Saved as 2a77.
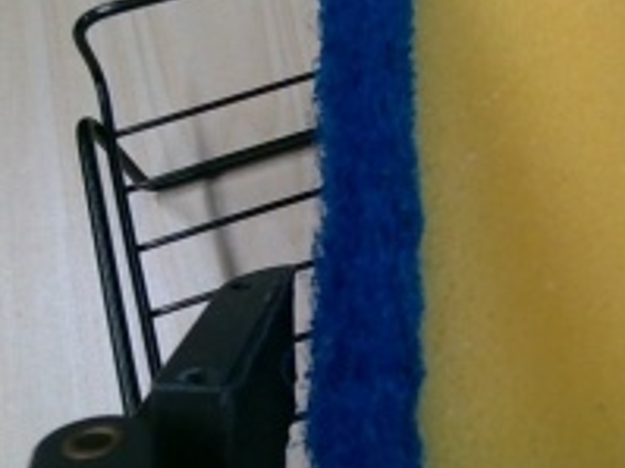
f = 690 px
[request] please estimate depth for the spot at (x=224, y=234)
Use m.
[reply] About 0.217m from the camera.
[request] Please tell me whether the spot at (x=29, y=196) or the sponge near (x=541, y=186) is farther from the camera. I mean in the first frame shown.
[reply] The farther one is the spot at (x=29, y=196).
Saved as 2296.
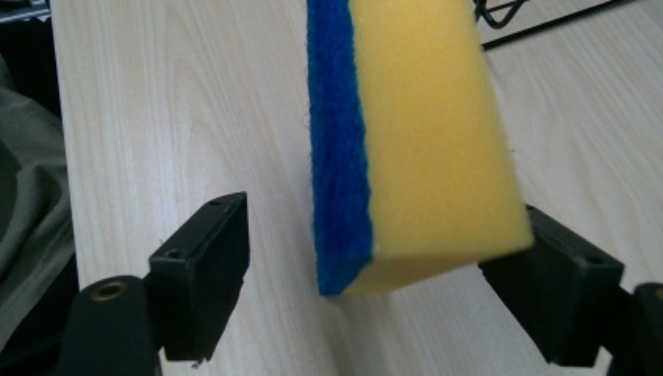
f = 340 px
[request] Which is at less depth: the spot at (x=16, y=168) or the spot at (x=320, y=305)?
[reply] It's the spot at (x=320, y=305).
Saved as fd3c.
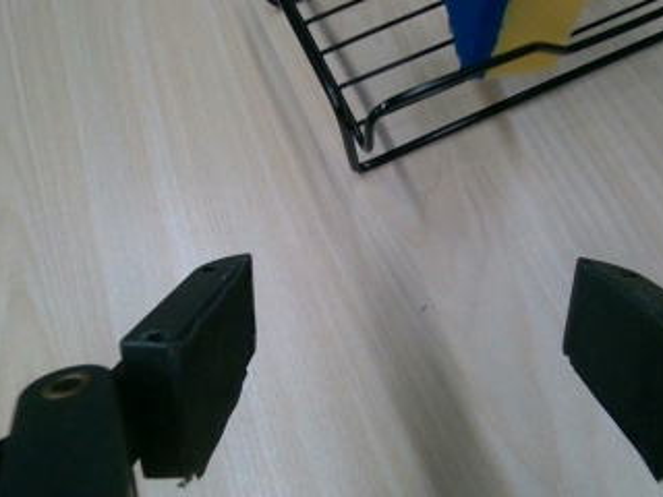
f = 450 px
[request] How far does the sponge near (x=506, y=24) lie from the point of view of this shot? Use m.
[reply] The depth is 0.131m.
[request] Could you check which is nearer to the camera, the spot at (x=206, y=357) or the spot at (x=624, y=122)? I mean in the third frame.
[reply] That's the spot at (x=206, y=357).
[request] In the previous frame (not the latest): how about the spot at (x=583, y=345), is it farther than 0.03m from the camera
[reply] yes
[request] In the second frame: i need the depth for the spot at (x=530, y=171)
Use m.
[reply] That's 0.178m.
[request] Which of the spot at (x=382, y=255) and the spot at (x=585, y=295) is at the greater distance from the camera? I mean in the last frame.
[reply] Farther: the spot at (x=382, y=255)
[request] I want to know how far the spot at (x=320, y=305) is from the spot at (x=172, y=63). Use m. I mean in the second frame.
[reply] Straight line: 0.160m.
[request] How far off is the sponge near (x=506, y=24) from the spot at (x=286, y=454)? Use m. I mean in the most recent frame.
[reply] My estimate is 0.160m.
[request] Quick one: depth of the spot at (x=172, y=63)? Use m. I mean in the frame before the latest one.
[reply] 0.199m.
